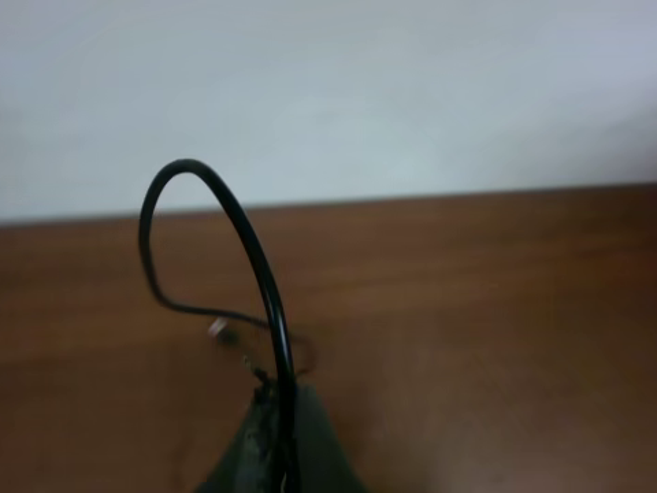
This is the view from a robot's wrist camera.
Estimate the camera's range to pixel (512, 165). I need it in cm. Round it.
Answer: 60 centimeters from the camera.
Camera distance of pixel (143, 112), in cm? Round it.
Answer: 36 centimeters or so.
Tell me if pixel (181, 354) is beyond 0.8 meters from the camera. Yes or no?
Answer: No
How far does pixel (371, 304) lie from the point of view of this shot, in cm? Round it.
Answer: 53 centimeters, roughly.
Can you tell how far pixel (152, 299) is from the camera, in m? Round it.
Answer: Estimated at 0.47 meters.
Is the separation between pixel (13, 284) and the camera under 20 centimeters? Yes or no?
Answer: No
